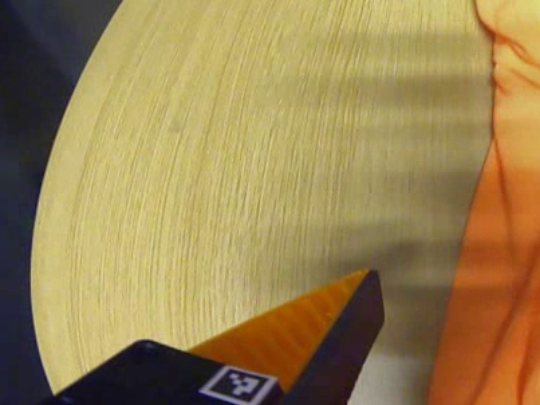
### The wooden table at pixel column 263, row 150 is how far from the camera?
It's roughly 32.8 cm from the lens.

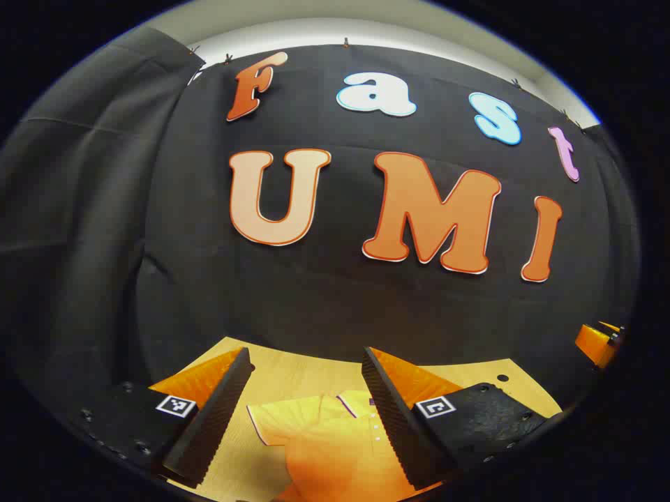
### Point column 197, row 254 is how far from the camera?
It's roughly 61.3 cm from the lens.

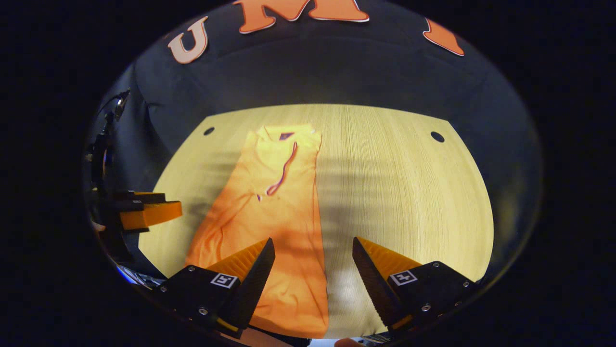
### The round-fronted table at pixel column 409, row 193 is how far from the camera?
It's roughly 26.3 cm from the lens.

